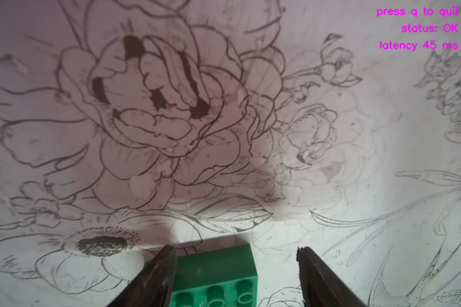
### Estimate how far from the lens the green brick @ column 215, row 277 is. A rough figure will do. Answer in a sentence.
That's 10 cm.

